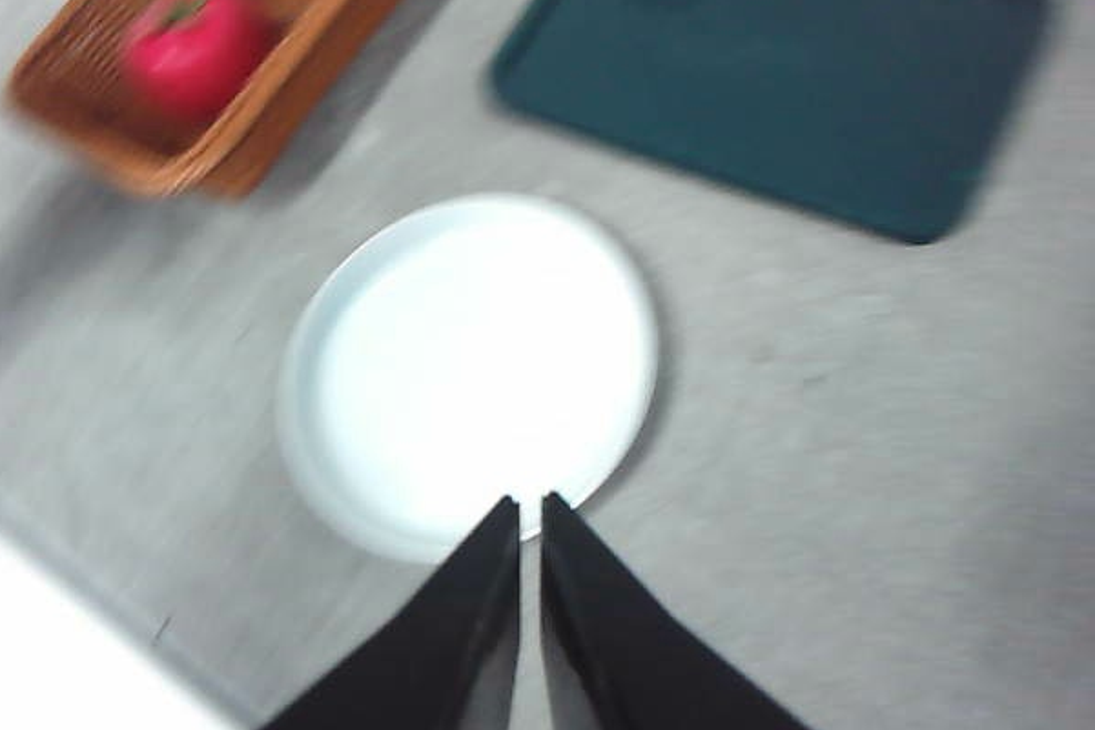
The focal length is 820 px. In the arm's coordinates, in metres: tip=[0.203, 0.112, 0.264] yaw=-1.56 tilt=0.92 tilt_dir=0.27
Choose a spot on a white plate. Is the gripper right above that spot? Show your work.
White plate: at (478, 370)
Going straight down, the gripper lands at: (715, 685)
Error right in the image ~ -0.099 m
Error up in the image ~ 0.143 m
Image right, in the arm's axes = (cos(yaw), sin(yaw)) = (cos(-1.56), sin(-1.56)) = (0.011, -1.000)
Image up, in the arm's axes = (-sin(yaw), cos(yaw)) = (1.000, 0.011)
Move = error right * image right + error up * image up = -0.099 * (0.011, -1.000) + 0.143 * (1.000, 0.011) = (0.142, 0.101) m
New position = tip + move = (0.203, 0.112) + (0.142, 0.101) = (0.345, 0.213) m
Length of the move = sqrt(0.142**2 + 0.101**2) = 0.174 m
Lined up (within 0.02 m)? 0.174 >= 0.02, so no
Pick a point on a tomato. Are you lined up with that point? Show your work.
Tomato: at (199, 42)
Going straight down, the gripper lands at: (715, 685)
Error right in the image ~ -0.250 m
Error up in the image ~ 0.340 m
Image right, in the arm's axes = (cos(yaw), sin(yaw)) = (cos(-1.56), sin(-1.56)) = (0.011, -1.000)
Image up, in the arm's axes = (-sin(yaw), cos(yaw)) = (1.000, 0.011)
Move = error right * image right + error up * image up = -0.250 * (0.011, -1.000) + 0.340 * (1.000, 0.011) = (0.337, 0.254) m
New position = tip + move = (0.203, 0.112) + (0.337, 0.254) = (0.540, 0.366) m
Length of the move = sqrt(0.337**2 + 0.254**2) = 0.422 m
Lined up (within 0.02 m)? 0.422 >= 0.02, so no
